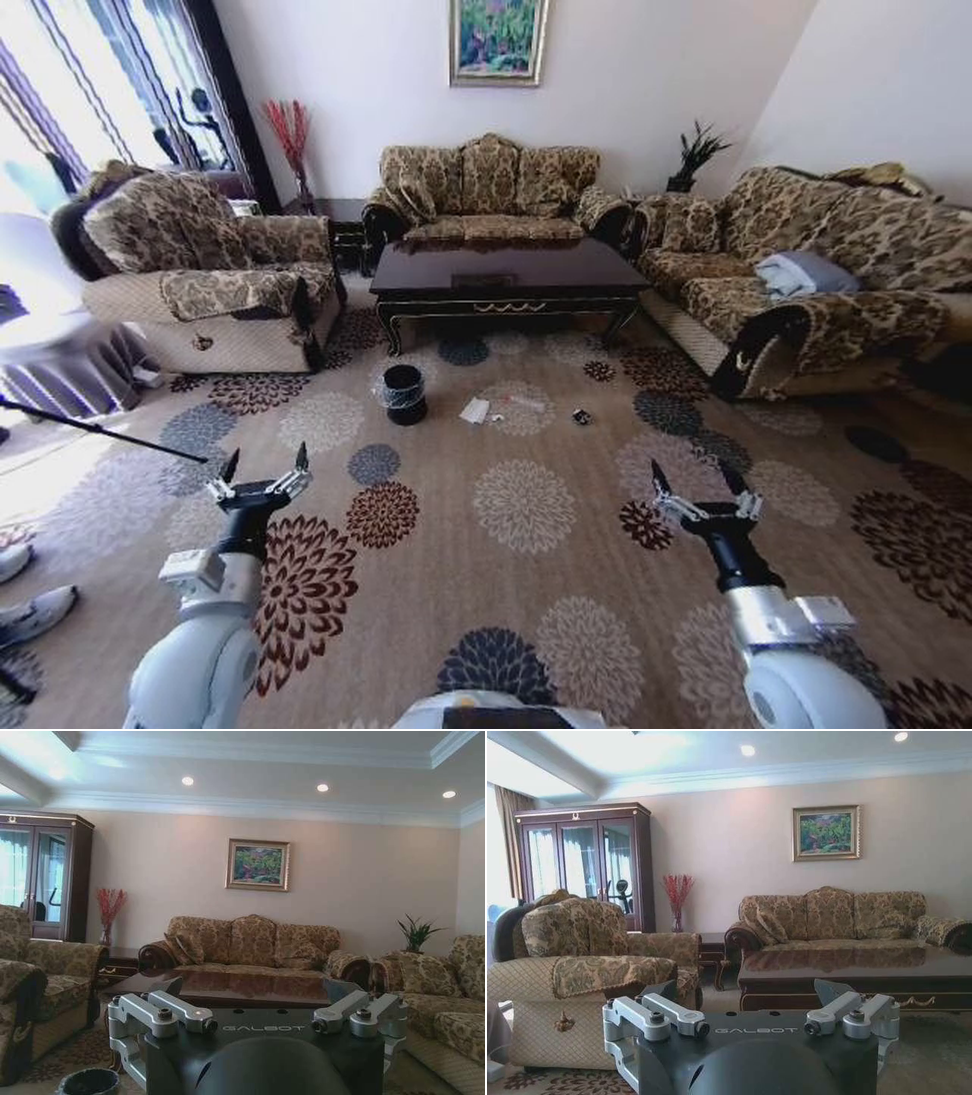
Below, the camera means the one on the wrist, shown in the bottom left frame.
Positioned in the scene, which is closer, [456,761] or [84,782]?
[456,761]

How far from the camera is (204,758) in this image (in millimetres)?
2739

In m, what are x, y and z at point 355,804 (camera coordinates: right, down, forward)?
(1.419, -1.351, 3.584)

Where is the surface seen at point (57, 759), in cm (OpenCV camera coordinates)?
(-180.1, -156.1, 290.8)

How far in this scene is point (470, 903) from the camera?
11.091ft

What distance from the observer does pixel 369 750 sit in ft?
8.728

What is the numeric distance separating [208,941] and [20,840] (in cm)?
243.2

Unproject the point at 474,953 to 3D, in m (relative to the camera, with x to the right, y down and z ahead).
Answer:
(1.831, 0.294, 2.276)

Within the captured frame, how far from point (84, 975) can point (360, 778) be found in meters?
3.079

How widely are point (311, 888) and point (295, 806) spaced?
3.379 ft

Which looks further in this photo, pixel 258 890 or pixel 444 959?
pixel 258 890

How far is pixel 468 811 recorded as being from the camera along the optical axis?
3.491 metres

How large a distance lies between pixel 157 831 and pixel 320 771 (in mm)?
2028

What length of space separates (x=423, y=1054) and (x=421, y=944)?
5.654ft

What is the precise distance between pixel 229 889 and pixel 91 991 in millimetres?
1956

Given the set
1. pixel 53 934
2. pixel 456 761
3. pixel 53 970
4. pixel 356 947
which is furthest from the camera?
pixel 356 947

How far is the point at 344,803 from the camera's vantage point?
357.9 centimetres

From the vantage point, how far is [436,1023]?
1761 millimetres

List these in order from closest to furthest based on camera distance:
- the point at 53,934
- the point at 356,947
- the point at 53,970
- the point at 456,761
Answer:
the point at 53,970 < the point at 456,761 < the point at 53,934 < the point at 356,947

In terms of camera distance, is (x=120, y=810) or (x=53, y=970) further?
(x=120, y=810)

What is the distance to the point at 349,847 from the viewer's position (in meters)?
3.634

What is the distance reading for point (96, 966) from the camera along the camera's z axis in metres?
2.249

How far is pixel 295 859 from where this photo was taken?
3.644m
